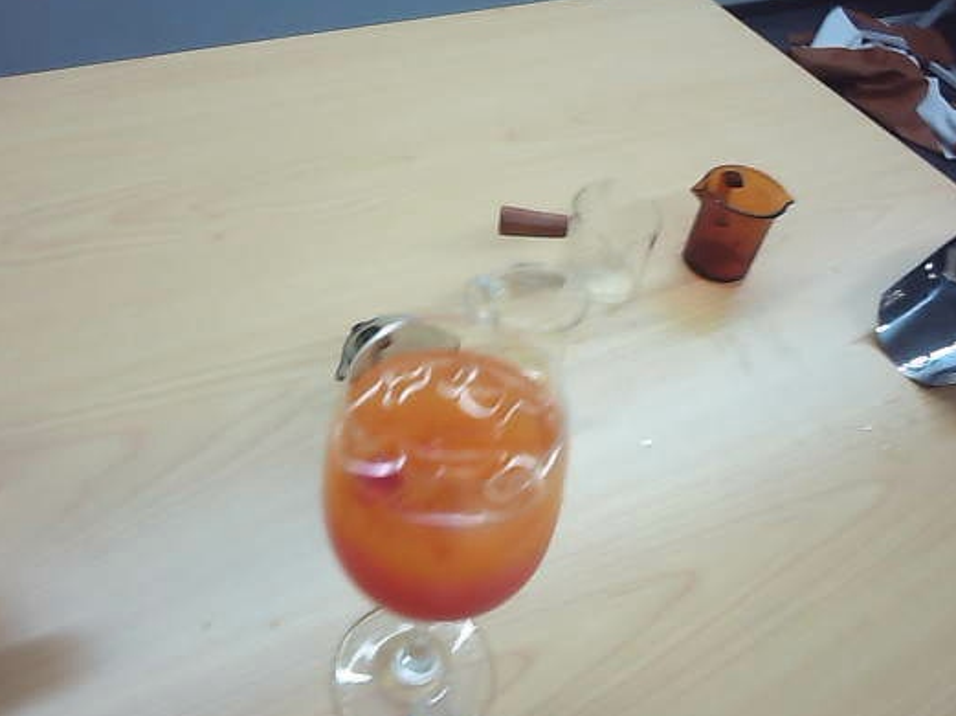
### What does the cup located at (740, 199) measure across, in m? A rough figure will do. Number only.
0.05

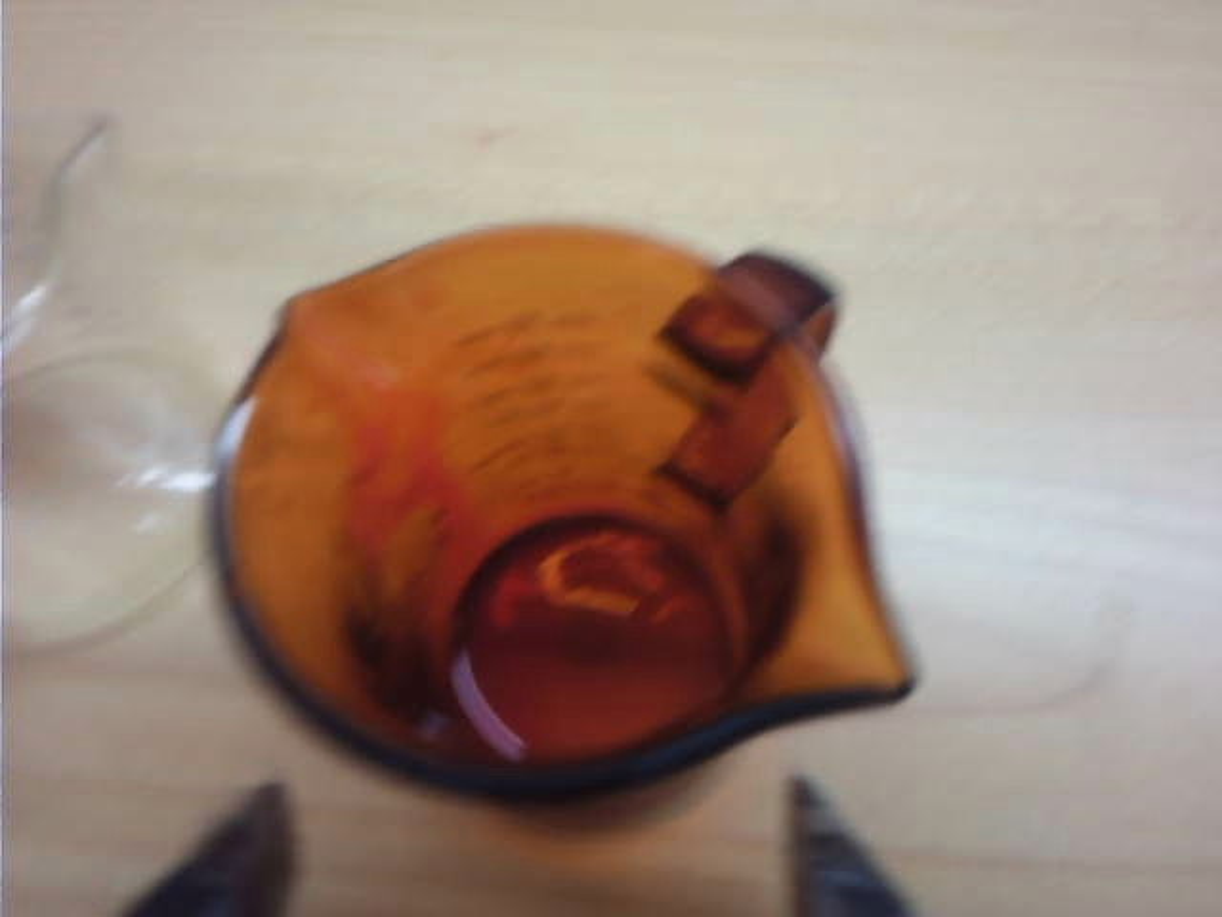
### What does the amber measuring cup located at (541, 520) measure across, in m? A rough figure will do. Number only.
0.06

